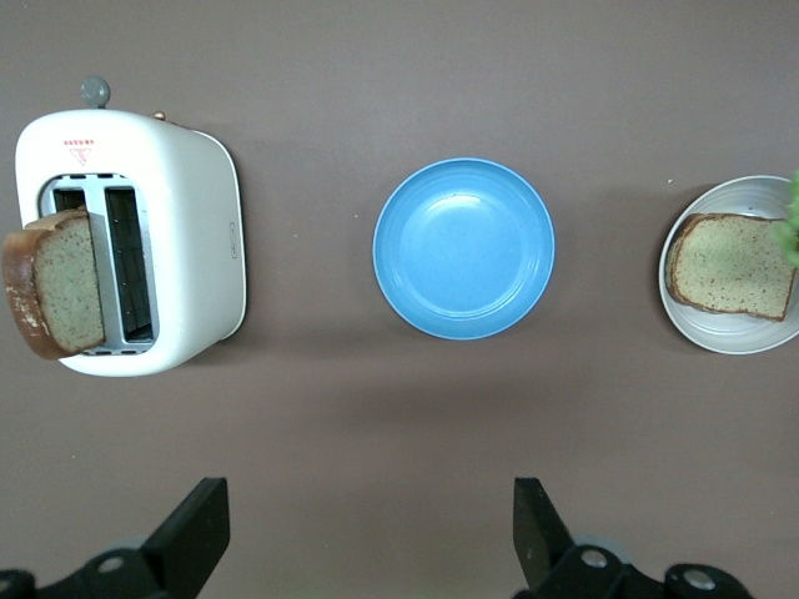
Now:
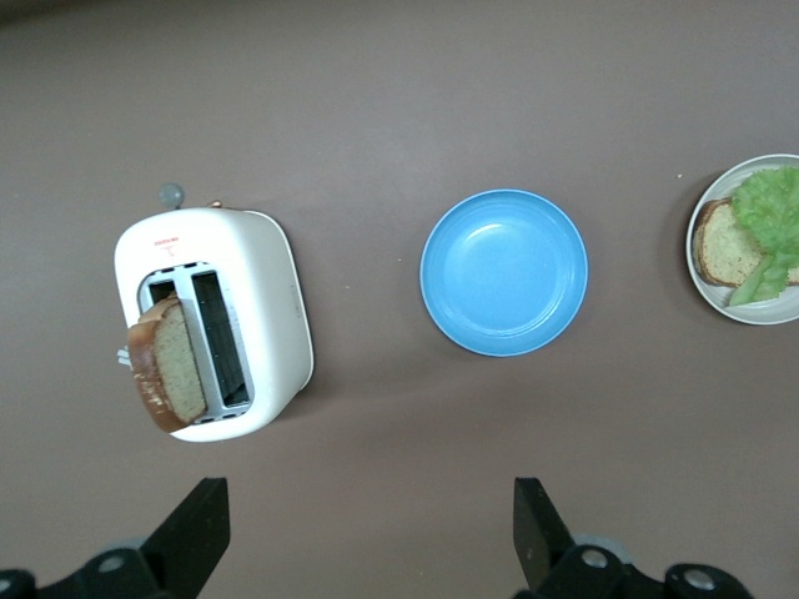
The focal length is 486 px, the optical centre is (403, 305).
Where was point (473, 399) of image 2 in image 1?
[410, 378]
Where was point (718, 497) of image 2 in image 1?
[639, 517]
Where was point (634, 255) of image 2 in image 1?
[606, 256]
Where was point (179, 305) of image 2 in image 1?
[86, 218]
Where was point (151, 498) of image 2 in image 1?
[51, 425]
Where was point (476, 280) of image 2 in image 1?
[434, 252]
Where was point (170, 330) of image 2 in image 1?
[66, 244]
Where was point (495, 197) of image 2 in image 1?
[469, 166]
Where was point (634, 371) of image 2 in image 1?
[582, 377]
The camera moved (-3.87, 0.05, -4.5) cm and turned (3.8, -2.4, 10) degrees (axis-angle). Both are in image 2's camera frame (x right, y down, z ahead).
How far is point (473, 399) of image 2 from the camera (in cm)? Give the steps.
Same point in image 1: (410, 378)
Lens distortion: small
With the camera's turn undone = (410, 378) rotated by (-3.8, 2.4, -10) degrees = (446, 407)
Shift in x = 446 - 473 = -27 px
Pixels from centre = 446 - 403 = 43 px
Depth = (focal length × move right - pixels from centre × move ahead) / shift = (486 × (-3.87) - 43 × (-4.5)) / (-27) = (-1880.82 - (-193.5)) / (-27) = -1687.32 / (-27) = 62.5 cm
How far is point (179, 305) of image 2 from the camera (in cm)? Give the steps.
Same point in image 1: (86, 218)
Lens distortion: small
With the camera's turn undone = (86, 218) rotated by (-3.8, 2.4, -10) degrees = (109, 305)
Shift in x = 109 - 179 = -70 px
Pixels from centre = 109 - 403 = -294 px
Depth = (focal length × move right - pixels from centre × move ahead) / shift = (486 × (-3.87) - (-294) × (-4.5)) / (-70) = (-1880.82 - 1323) / (-70) = -3203.82 / (-70) = 45.8 cm
